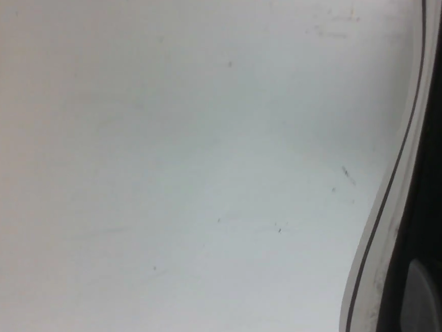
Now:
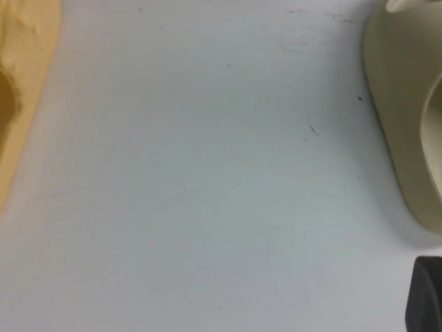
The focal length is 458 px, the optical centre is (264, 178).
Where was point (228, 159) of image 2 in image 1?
[217, 213]
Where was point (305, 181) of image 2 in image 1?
[323, 243]
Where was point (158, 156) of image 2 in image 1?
[120, 210]
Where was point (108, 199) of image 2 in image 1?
[49, 272]
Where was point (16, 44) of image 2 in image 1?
out of view
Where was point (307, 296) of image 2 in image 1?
out of view
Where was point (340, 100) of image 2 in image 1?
[392, 118]
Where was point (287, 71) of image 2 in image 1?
[318, 73]
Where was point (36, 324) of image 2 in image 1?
out of view
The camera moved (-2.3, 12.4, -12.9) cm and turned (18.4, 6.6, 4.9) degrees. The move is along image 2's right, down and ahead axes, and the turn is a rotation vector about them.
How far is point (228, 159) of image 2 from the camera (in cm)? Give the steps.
Match in image 1: (217, 213)
Lens distortion: small
With the camera's turn undone = (217, 213) rotated by (-18.4, -6.6, -4.9) degrees = (166, 379)
Disparity in y = 379 - 159 = 220 px
Pixels from centre = 379 - 178 = 201 px
Depth = (focal length × move down - pixels from centre × move ahead) / disparity = (458 × 12.4 - 201 × (-12.9)) / 220 = (5679.2 - (-2592.9)) / 220 = 8272.1 / 220 = 37.6 cm
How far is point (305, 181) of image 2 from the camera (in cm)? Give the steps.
Match in image 1: (323, 243)
Lens distortion: small
With the camera's turn undone = (323, 243) rotated by (-18.4, -6.6, -4.9) degrees = (285, 401)
Disparity in y = 401 - 181 = 220 px
Pixels from centre = 401 - 178 = 223 px
Depth = (focal length × move down - pixels from centre × move ahead) / disparity = (458 × 12.4 - 223 × (-12.9)) / 220 = (5679.2 - (-2876.7)) / 220 = 8555.9 / 220 = 38.9 cm
